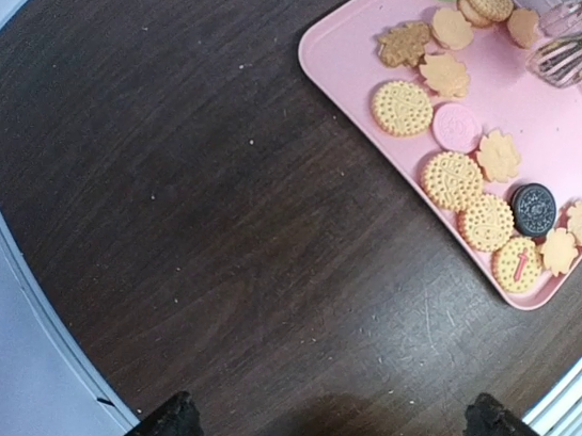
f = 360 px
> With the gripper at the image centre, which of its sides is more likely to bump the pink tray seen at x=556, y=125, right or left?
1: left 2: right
2: right
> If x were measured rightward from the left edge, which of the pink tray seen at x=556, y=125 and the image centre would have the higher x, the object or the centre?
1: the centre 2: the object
2: the object
